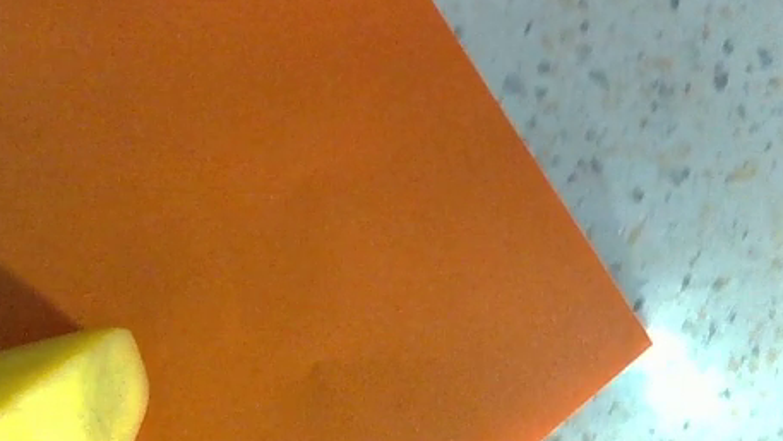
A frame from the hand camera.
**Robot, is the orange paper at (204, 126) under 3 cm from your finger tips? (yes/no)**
No.

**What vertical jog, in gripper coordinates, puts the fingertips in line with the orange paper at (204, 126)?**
3.0 cm up.

